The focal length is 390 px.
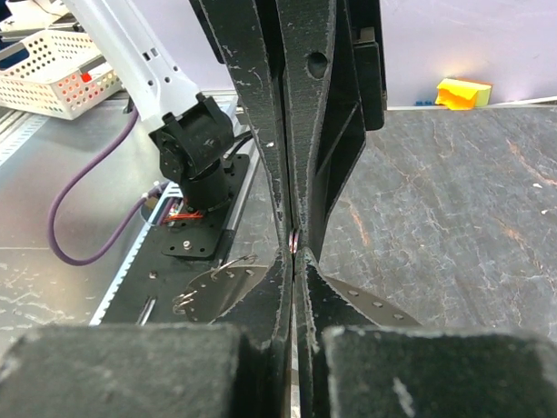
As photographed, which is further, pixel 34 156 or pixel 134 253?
pixel 34 156

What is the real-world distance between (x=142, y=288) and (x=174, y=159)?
155 millimetres

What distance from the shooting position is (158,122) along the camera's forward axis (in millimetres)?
427

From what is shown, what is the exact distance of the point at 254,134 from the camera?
0.15 metres

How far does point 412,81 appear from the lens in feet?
2.28

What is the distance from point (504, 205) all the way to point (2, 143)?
0.86m

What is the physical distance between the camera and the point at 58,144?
0.73m

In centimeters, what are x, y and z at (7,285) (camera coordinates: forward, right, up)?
(50.4, -33.7, -9.6)

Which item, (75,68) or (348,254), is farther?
(75,68)

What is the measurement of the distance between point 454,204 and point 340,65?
381 mm

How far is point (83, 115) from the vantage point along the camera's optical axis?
0.80 metres

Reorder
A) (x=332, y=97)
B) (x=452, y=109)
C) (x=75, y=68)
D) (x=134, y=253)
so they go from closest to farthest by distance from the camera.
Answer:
(x=332, y=97)
(x=134, y=253)
(x=452, y=109)
(x=75, y=68)

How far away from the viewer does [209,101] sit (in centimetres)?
45.3

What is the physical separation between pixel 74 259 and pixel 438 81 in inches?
25.26

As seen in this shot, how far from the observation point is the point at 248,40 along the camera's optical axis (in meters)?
0.14

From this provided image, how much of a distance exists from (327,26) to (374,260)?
347 mm

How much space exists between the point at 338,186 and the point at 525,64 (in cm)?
63.6

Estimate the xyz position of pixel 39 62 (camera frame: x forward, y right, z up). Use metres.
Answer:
(0.938, -0.554, 0.341)

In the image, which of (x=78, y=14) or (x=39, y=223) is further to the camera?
(x=39, y=223)

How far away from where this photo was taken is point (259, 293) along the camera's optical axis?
0.10 metres

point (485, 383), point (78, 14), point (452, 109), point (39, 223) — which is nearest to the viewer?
point (485, 383)

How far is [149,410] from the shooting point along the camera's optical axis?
3.0 centimetres

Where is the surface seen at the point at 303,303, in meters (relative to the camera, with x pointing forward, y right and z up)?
(0.092, 0.006, -0.022)
